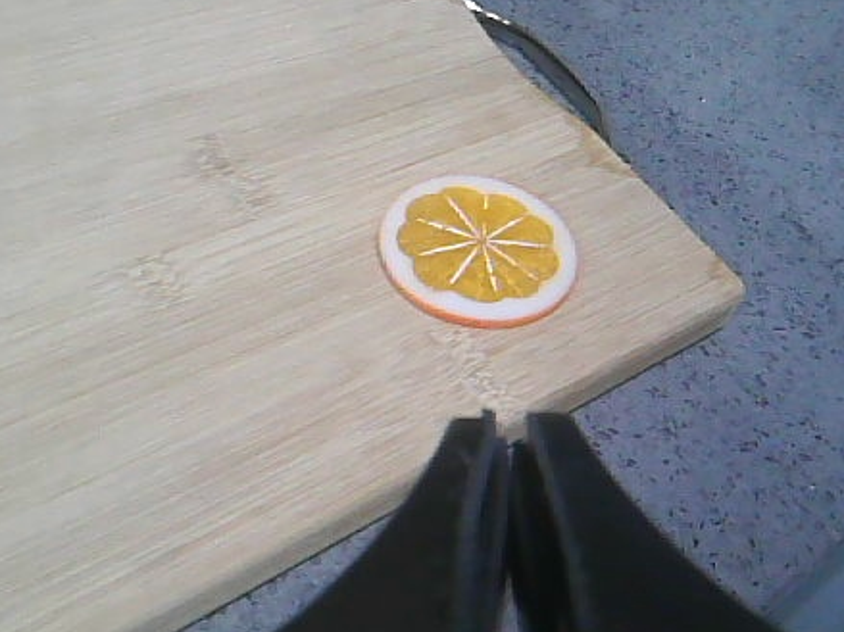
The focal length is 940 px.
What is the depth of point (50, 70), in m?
0.298
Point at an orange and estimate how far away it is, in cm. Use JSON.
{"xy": [475, 248], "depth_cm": 27.3}
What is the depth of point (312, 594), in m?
0.218
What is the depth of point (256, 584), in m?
0.214
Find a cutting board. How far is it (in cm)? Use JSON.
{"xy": [168, 379], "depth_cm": 23.4}
